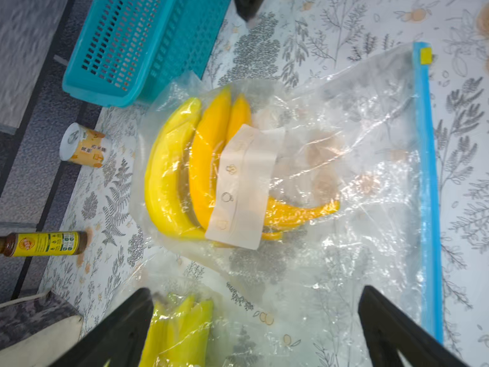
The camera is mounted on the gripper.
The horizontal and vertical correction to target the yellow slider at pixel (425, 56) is 0.159 metres right and 0.092 metres up.
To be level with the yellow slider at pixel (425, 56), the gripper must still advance 0.158 metres.
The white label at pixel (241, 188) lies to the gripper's left.
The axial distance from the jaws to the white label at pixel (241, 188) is 0.117 metres.
